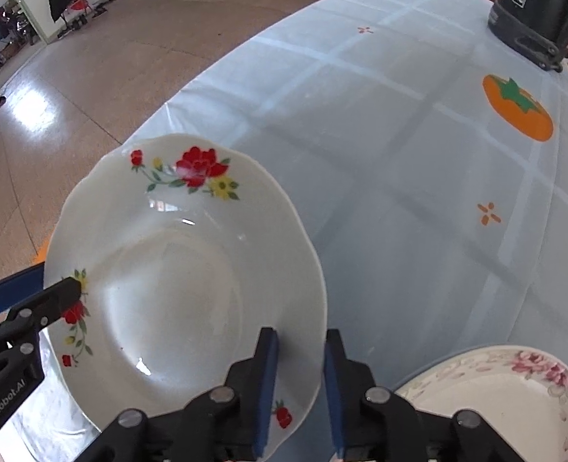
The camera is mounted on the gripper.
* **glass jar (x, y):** no glass jar visible
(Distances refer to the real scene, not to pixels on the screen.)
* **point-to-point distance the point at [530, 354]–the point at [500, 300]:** 0.054 meters
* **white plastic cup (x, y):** no white plastic cup in this image
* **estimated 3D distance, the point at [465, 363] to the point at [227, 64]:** 0.314 meters
